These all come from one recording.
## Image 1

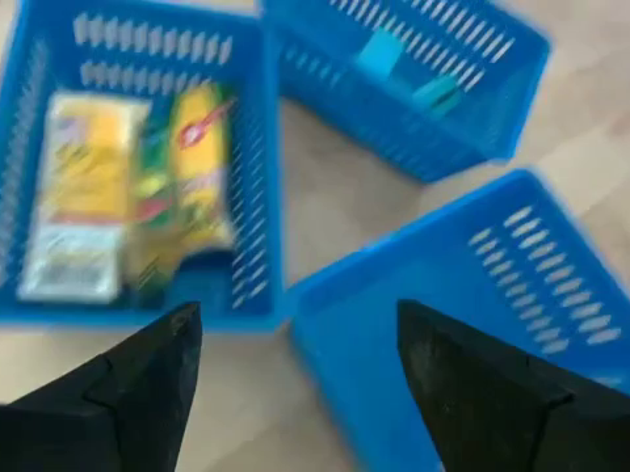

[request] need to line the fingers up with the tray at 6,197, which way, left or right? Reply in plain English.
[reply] Left, I think.
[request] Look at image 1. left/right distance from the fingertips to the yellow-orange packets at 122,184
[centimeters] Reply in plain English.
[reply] Close to 7.1 centimeters to the left.
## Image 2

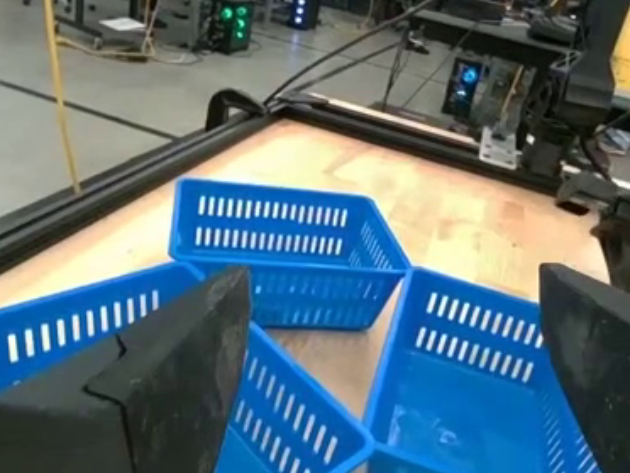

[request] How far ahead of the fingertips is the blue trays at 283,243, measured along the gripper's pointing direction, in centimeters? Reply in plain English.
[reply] The blue trays at 283,243 are 30.8 centimeters ahead.
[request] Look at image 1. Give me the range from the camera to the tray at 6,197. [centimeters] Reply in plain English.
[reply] Close to 16.7 centimeters.
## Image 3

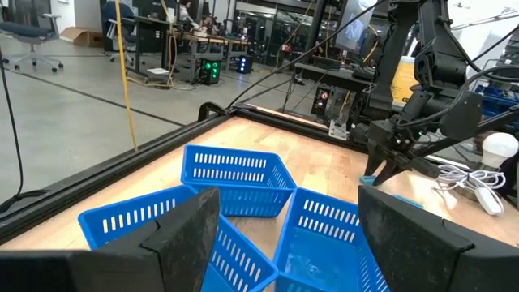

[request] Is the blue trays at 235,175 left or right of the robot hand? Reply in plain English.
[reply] I'd say left.
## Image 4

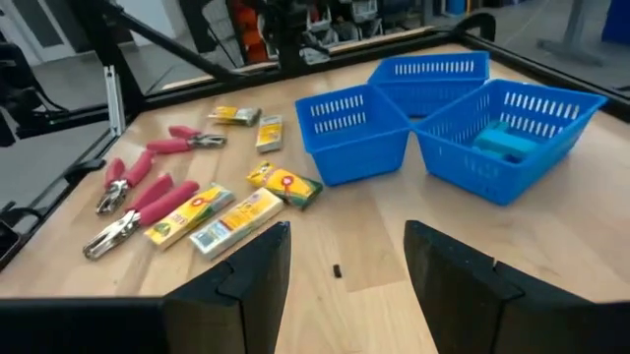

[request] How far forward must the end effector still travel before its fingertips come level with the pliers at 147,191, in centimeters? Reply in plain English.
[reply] About 27.4 centimeters along the axis.
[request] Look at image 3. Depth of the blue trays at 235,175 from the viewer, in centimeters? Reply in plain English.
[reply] Looks like 44.6 centimeters.
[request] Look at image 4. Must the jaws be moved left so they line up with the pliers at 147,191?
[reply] Yes
